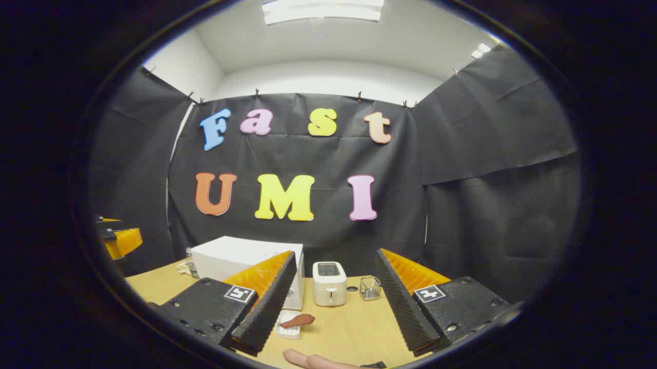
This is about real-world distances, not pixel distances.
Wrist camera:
<question>How far is the spot at pixel column 439, row 250 away from the spot at pixel column 330, row 109? A rough figure will do.</question>
<answer>around 126 cm</answer>
<question>What depth does the camera see the spot at pixel column 244, row 175 at? A rough figure will do.</question>
<answer>around 92 cm</answer>
<question>Distance from the spot at pixel column 308, row 141 to the spot at pixel column 216, row 118? A rough figure will do.</question>
<answer>around 74 cm</answer>
